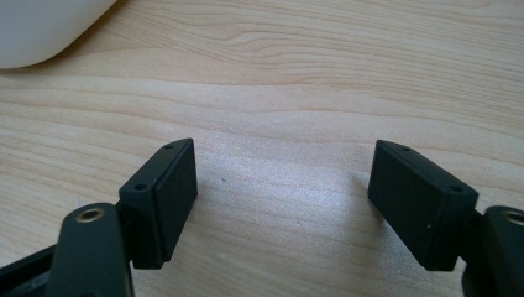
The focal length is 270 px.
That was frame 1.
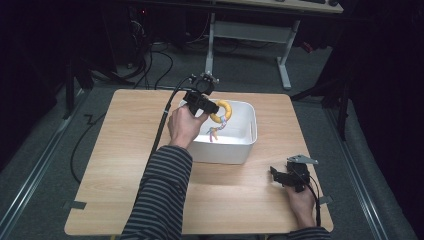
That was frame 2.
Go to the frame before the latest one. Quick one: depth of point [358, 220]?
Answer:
About 100 mm.
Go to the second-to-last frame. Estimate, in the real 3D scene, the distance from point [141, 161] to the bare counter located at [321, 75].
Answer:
About 92 mm.
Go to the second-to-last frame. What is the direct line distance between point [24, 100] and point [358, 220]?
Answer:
About 159 mm.
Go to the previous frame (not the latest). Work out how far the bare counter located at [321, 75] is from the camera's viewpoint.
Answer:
About 131 mm.
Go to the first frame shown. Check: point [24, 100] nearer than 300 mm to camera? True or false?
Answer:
True.
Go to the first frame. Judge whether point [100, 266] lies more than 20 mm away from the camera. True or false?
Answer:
True.
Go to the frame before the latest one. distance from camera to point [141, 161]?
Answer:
About 112 mm.
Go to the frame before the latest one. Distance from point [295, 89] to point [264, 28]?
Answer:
About 44 mm.
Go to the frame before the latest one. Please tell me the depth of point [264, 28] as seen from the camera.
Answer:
About 146 mm.
